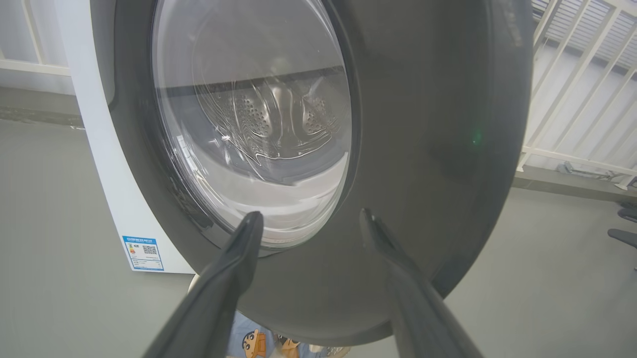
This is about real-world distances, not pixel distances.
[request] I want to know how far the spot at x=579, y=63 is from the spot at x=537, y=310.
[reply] 1.213 meters
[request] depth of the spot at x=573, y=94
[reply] 1.207 meters
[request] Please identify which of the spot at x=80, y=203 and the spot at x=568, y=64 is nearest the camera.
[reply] the spot at x=80, y=203
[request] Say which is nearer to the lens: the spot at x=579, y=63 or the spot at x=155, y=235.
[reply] the spot at x=155, y=235
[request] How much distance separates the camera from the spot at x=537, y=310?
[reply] 0.688 meters
